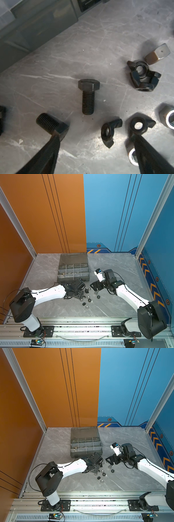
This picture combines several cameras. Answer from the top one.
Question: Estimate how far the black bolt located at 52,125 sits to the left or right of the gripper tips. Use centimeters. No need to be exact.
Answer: Left 6 cm.

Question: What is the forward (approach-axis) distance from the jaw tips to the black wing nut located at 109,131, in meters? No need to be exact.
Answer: 0.02 m.

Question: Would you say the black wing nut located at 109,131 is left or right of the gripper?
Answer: Right.

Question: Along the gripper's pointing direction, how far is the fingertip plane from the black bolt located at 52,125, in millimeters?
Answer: 29 mm.

